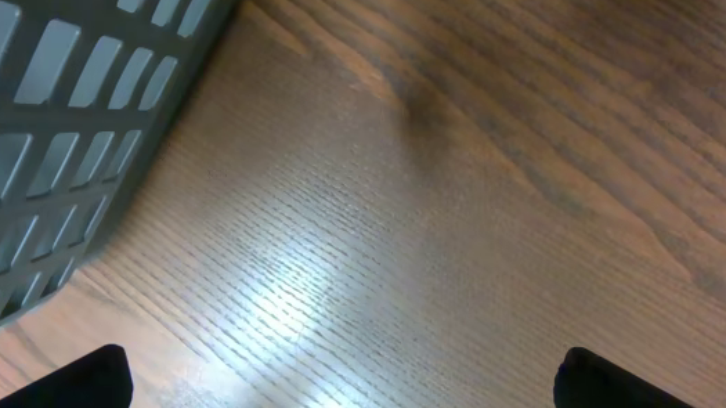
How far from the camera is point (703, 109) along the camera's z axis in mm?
216

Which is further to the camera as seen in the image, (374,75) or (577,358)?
(374,75)

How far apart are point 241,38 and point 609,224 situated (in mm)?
209

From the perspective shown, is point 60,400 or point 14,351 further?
point 14,351

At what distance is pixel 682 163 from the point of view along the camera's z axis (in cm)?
21.9

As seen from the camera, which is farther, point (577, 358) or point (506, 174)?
point (506, 174)

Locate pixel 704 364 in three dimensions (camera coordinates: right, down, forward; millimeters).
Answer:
(169, 80, 228)

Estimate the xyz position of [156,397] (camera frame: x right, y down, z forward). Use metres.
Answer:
(-0.126, 0.119, 0.265)

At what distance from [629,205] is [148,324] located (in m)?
0.27

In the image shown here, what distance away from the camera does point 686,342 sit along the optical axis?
22.7 cm

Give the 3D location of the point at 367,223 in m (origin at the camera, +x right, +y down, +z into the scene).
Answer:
(0.002, 0.010, 0.239)

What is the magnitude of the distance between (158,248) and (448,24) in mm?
199

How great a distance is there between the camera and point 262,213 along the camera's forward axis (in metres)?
0.24

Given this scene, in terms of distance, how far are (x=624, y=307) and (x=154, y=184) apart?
258mm

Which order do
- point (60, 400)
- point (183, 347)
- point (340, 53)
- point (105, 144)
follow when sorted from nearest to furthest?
point (60, 400) < point (105, 144) < point (340, 53) < point (183, 347)

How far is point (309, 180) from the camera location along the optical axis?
240 mm

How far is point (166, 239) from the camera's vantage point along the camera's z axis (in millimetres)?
253

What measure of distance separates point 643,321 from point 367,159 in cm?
16.1

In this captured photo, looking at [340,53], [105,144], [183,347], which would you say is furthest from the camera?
[183,347]

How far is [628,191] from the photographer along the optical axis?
0.22 m

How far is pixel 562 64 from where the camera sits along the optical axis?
0.722ft

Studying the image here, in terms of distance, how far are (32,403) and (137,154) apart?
18.9 cm

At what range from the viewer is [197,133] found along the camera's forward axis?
0.24 meters
